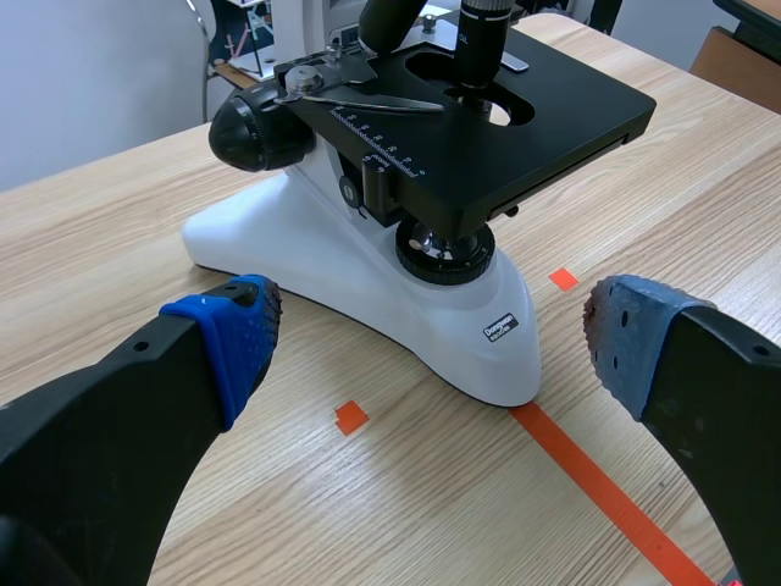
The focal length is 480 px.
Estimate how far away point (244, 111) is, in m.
0.272
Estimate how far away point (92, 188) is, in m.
0.462
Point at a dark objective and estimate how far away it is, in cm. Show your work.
Position in the image: (483, 37)
Edge pixels: (457, 38), (505, 46)
Apparent size = √((505 - 457)² + (46 - 38)²) = 49 px
True size ≈ 2.3 cm
Depth = focal length × true size / apparent size = 480 × 2.3 / 49 = 22.5 cm
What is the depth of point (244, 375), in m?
0.111
